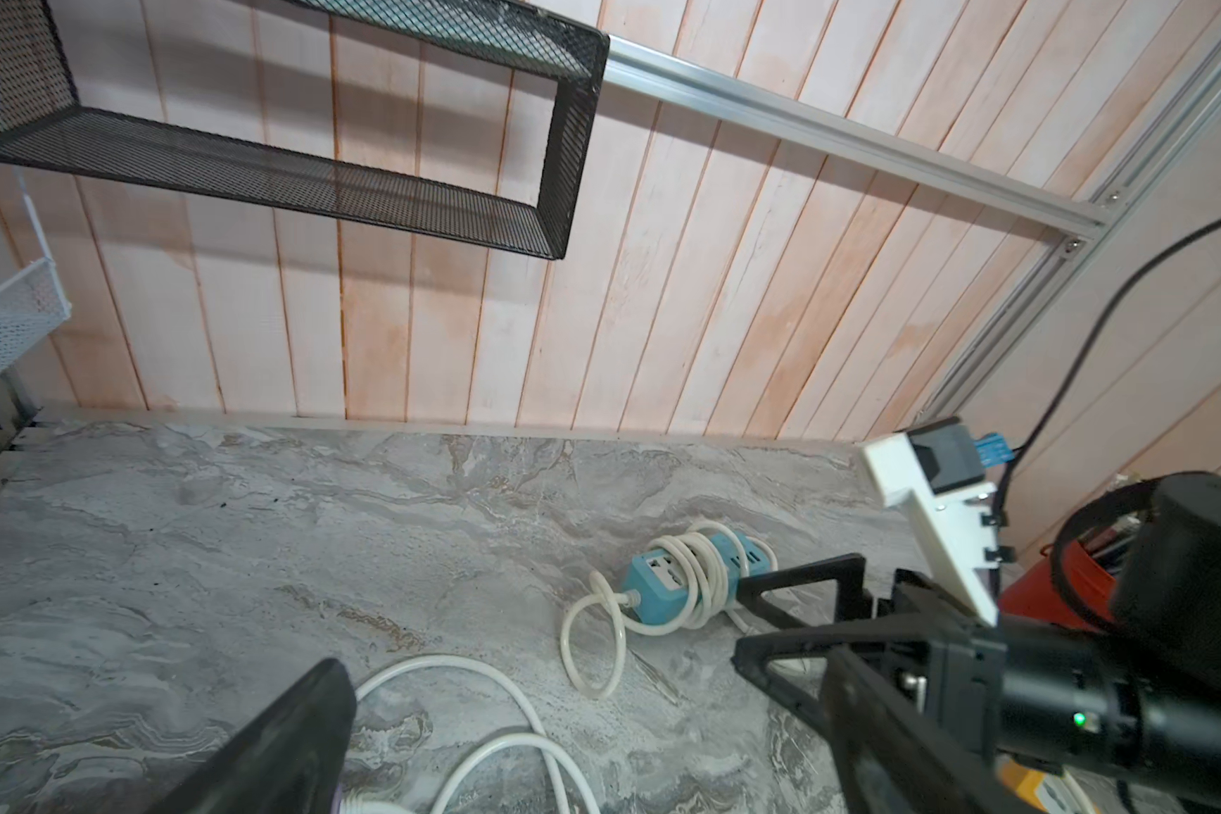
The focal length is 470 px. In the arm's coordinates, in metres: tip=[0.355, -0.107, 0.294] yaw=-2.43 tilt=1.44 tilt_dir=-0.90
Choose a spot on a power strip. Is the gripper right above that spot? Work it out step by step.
Power strip: pixel (642, 596)
Spot straight below the gripper: below the image
Error right in the image ~ 0.104 m
Error up in the image ~ 0.189 m
Image right, in the arm's axes = (cos(yaw), sin(yaw)) = (cos(-2.43), sin(-2.43)) = (-0.757, -0.653)
Image up, in the arm's axes = (-sin(yaw), cos(yaw)) = (0.653, -0.757)
Move = error right * image right + error up * image up = 0.104 * (-0.757, -0.653) + 0.189 * (0.653, -0.757) = (0.045, -0.211) m
New position = tip + move = (0.355, -0.107) + (0.045, -0.211) = (0.400, -0.318) m
Length of the move = sqrt(0.045**2 + (-0.211)**2) = 0.216 m
Lined up (within 0.02 m)? 0.216 >= 0.02, so no
